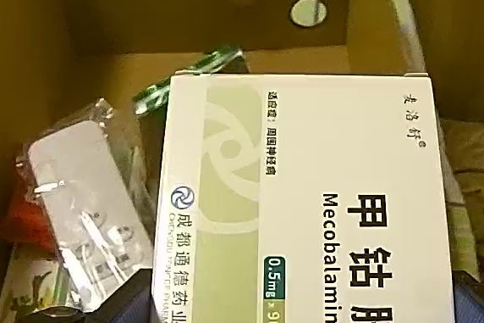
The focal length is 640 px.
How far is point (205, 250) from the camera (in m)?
0.132
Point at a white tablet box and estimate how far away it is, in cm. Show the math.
Position in the image: (305, 257)
Edges: (155, 262), (452, 275)
Span in the image = √((452 - 155)² + (275 - 262)²) = 297 px
True span ≈ 6.3 cm
Depth = focal length × true span / span in the image = 640 × 6.3 / 297 = 13.6 cm
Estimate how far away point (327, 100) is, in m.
0.150
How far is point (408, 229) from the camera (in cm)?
13.5
